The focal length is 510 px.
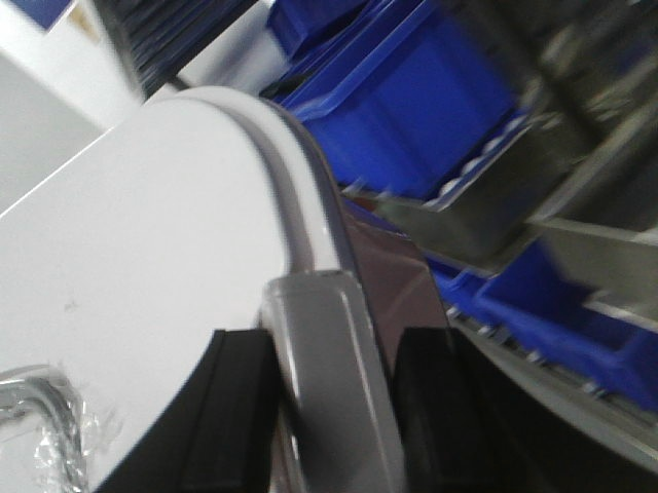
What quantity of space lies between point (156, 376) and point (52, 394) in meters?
0.060

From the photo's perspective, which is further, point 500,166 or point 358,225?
point 500,166

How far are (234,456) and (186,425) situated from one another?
0.011 meters

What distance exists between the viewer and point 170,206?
17.9 cm

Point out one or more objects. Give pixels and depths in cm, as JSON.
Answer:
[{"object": "white lid", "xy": [154, 257], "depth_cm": 18.2}]

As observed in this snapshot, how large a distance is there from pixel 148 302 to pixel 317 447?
10.7 centimetres

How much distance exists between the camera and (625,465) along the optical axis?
63mm

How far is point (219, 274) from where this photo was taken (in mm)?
160

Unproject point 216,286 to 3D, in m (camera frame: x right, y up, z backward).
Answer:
(-0.035, -0.018, -0.161)

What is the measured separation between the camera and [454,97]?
0.621 meters

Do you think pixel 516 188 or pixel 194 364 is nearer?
pixel 194 364

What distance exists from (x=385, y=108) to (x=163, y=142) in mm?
452

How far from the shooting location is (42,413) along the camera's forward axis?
0.202 metres

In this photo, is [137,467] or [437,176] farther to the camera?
[437,176]

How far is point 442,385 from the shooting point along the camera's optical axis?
87 millimetres

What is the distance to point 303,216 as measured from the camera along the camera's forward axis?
141 mm

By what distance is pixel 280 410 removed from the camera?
9.5cm

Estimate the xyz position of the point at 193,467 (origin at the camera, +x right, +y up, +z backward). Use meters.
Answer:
(-0.018, -0.032, -0.070)
